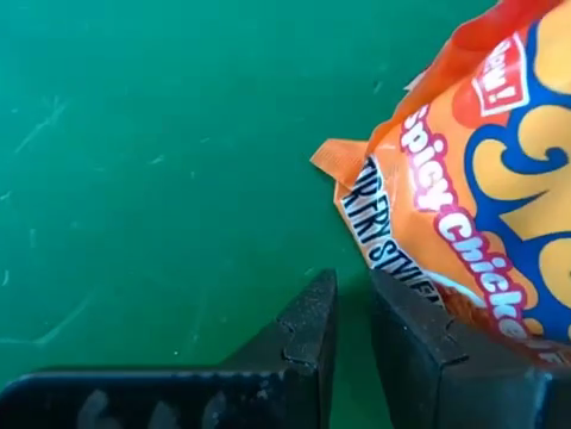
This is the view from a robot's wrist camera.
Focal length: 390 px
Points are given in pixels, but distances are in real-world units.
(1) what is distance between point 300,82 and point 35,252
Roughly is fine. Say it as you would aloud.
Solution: nine centimetres
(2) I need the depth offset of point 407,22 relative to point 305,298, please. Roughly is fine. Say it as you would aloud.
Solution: five centimetres
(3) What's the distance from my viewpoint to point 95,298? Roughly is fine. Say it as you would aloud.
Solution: eleven centimetres
